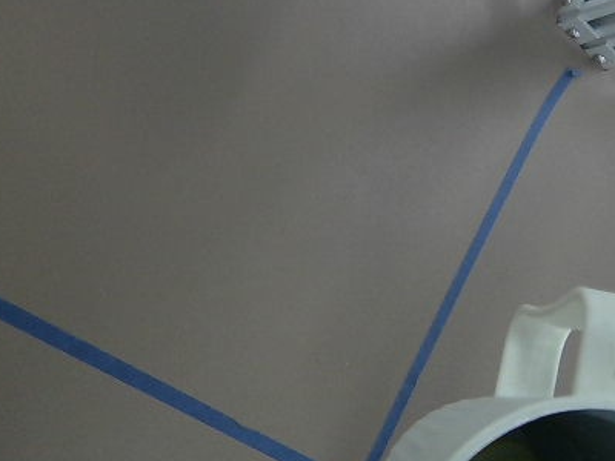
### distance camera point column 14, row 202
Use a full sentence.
Measured from the camera, point column 14, row 202 is 15.2 inches away.

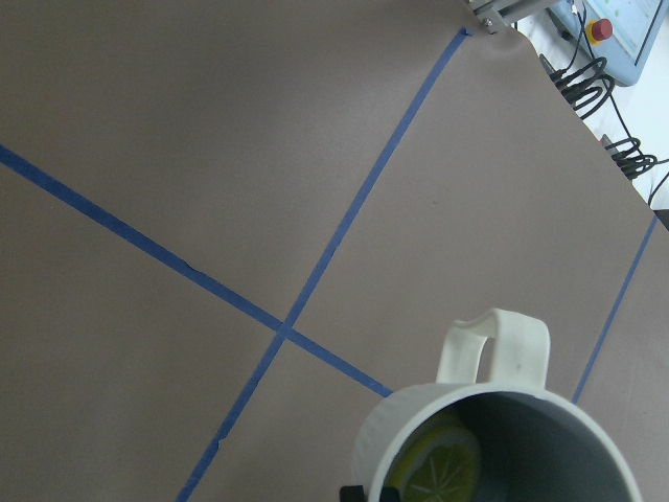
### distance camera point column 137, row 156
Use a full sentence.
Measured from the camera, point column 137, row 156 is 14.1 inches away.

